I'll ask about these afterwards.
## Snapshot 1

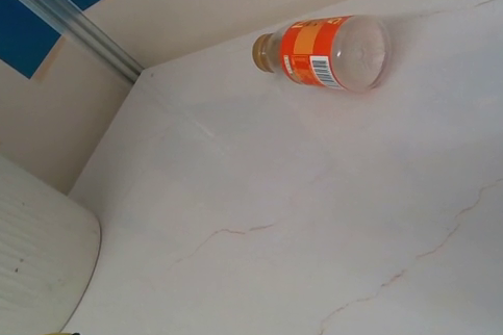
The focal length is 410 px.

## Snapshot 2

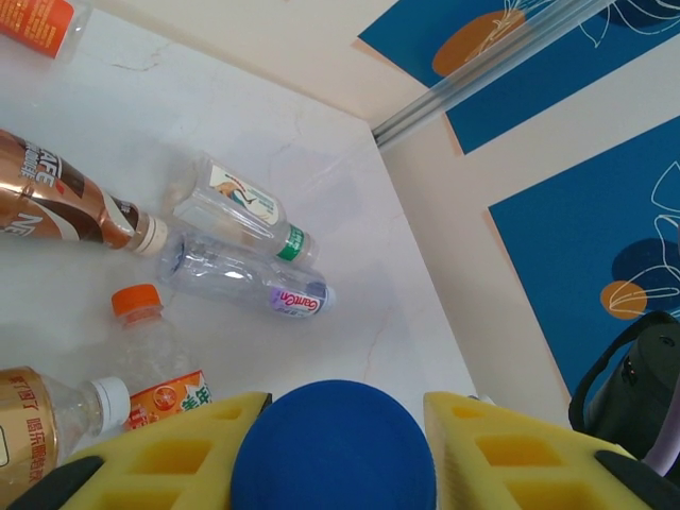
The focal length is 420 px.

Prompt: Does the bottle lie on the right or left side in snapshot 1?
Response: right

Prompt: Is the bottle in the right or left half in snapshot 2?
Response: left

